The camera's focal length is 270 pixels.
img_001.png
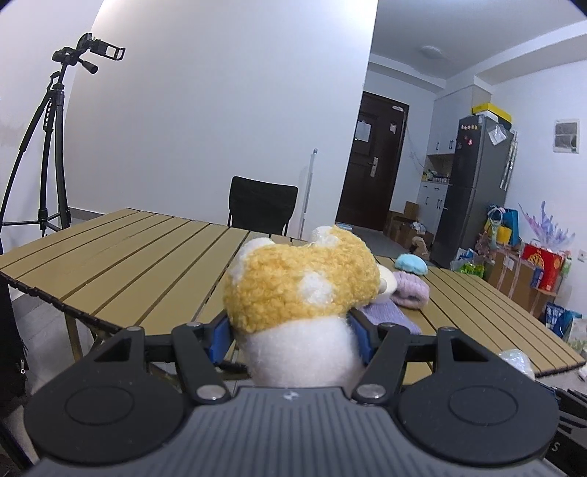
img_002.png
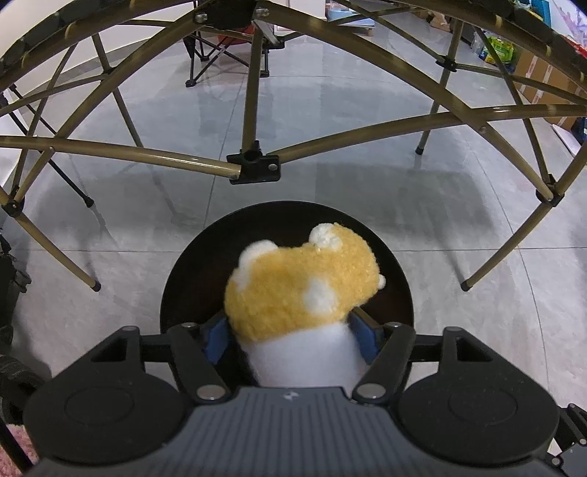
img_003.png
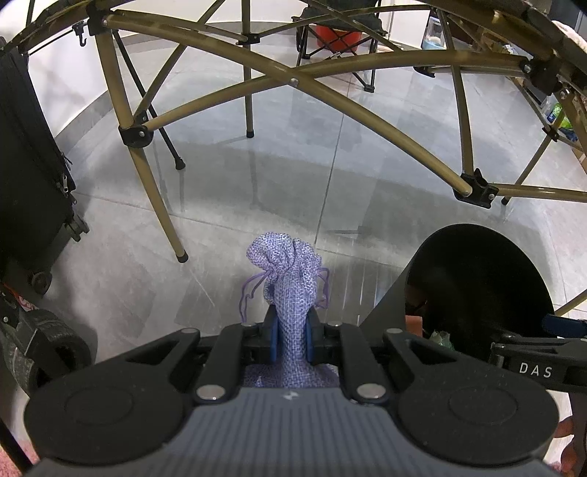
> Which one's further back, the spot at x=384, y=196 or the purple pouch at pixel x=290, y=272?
The spot at x=384, y=196.
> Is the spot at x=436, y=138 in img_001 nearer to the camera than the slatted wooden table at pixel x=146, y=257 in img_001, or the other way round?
The slatted wooden table at pixel x=146, y=257 in img_001.
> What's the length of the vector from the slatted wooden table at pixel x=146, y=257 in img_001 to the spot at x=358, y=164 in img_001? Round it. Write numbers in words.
Three hundred ninety-eight centimetres.
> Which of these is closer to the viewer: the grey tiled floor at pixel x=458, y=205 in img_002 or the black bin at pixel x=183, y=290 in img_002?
The black bin.
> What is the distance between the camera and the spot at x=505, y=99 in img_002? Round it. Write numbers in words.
One hundred three centimetres.
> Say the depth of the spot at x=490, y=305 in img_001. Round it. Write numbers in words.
Fifty-three centimetres.
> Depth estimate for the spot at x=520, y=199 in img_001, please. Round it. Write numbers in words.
Two hundred eight centimetres.
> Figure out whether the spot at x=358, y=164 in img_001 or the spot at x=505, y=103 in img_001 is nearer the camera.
The spot at x=505, y=103 in img_001.
